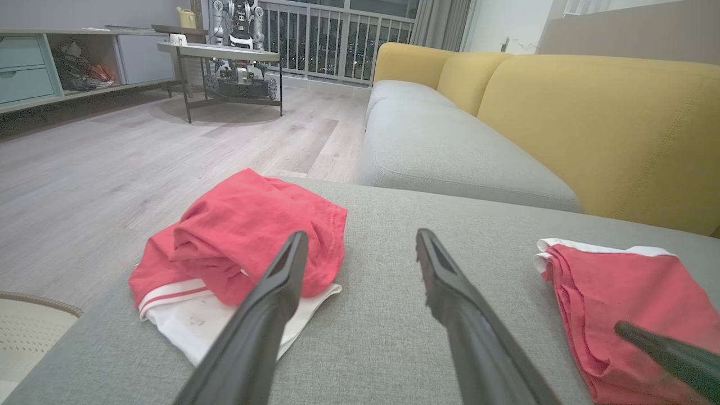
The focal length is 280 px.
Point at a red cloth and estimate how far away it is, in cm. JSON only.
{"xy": [228, 235], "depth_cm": 21.5}
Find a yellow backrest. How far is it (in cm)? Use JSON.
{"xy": [611, 117], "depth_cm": 65.0}
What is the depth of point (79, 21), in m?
1.616
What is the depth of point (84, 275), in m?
0.661
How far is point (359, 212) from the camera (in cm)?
38.8
